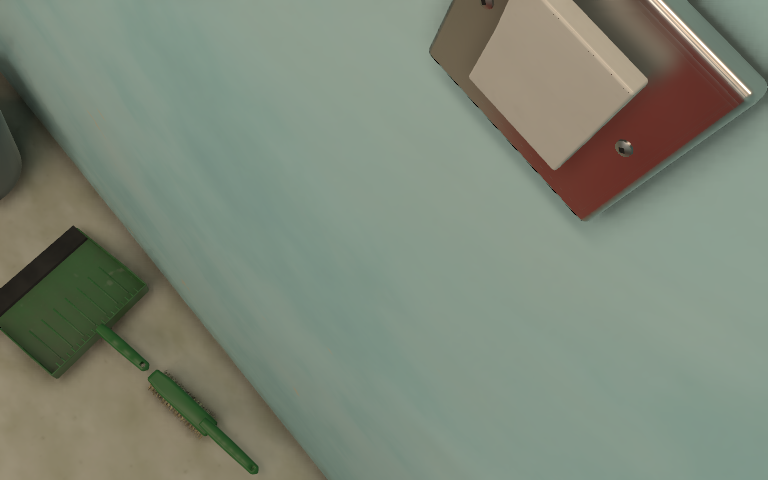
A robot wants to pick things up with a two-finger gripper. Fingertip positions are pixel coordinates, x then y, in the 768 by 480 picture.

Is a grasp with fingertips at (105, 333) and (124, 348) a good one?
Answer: No

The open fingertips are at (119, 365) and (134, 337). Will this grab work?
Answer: Yes

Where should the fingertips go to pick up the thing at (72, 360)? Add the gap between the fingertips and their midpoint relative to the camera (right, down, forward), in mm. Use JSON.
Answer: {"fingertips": [[111, 353], [118, 329]], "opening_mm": 50, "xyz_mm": [-540, 204, 1350]}

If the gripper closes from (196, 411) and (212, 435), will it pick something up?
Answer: No

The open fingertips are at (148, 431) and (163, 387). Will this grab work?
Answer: No

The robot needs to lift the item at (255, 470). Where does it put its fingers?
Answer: [[193, 434], [214, 412]]

